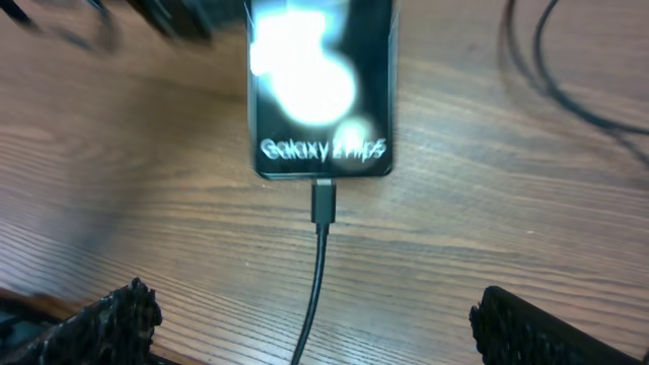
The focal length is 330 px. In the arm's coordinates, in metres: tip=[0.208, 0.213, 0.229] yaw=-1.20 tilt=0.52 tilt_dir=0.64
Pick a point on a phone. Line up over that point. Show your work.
Phone: pixel (320, 41)
Where the gripper would land: (357, 233)
Gap right in the picture: about -0.009 m
Gap up in the picture: about 0.106 m
Picture right, in the arm's axes = (cos(yaw), sin(yaw)) = (cos(-1.20), sin(-1.20)) = (0.362, -0.932)
Picture up, in the arm's axes = (-sin(yaw), cos(yaw)) = (0.932, 0.362)
Move = gap right * picture right + gap up * picture up = -0.009 * (0.362, -0.932) + 0.106 * (0.932, 0.362) = (0.096, 0.047) m
Target = tip + move = (0.208, 0.213) + (0.096, 0.047) = (0.304, 0.260) m
Distance to move = sqrt(0.096^2 + 0.047^2) = 0.107 m
Lined up already (within 0.02 m)? 0.107 >= 0.02, so no
